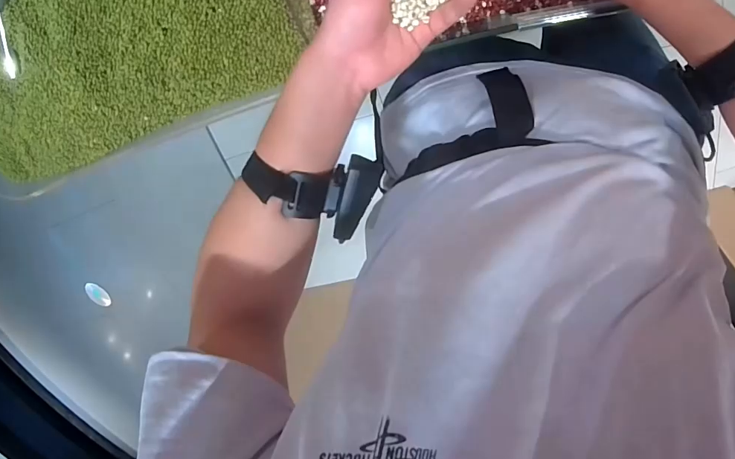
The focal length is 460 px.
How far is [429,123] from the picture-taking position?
42.7 centimetres

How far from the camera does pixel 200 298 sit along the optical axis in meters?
0.354

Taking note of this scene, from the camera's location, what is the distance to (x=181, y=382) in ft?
0.903

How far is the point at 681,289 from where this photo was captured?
22.8cm

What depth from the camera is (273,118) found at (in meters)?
0.344

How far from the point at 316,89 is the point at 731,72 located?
1.051 feet

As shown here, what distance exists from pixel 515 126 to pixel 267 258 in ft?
0.712

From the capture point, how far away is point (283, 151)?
1.124 ft

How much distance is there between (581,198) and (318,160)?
0.196 meters

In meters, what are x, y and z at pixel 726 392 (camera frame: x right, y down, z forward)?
(0.164, 0.085, 0.159)

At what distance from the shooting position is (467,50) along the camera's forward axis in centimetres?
48.3

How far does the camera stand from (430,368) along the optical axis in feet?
0.714

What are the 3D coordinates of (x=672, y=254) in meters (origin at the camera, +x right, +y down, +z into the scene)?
(0.198, 0.021, 0.252)

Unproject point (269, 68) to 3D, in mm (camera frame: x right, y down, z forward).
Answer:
(-114, -172, 476)

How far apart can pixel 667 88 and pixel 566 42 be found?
1.799ft

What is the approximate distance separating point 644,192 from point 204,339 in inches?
14.04

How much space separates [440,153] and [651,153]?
0.183 meters

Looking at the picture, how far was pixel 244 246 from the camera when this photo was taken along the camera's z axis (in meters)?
0.348
